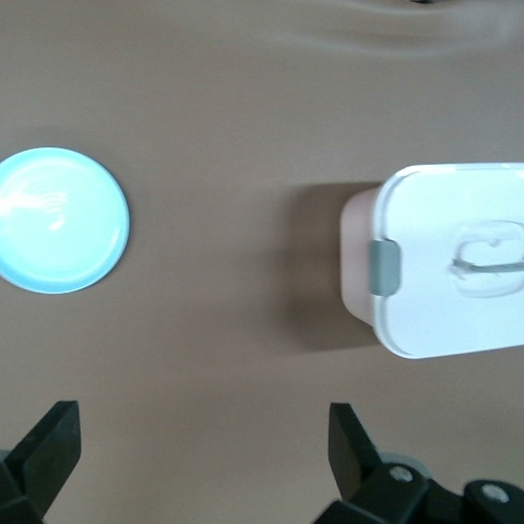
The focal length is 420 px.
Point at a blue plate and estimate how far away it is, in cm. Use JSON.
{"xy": [50, 217], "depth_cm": 54.9}
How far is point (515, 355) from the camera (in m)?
0.752
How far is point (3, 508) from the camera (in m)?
0.086
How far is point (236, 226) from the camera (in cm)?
61.1
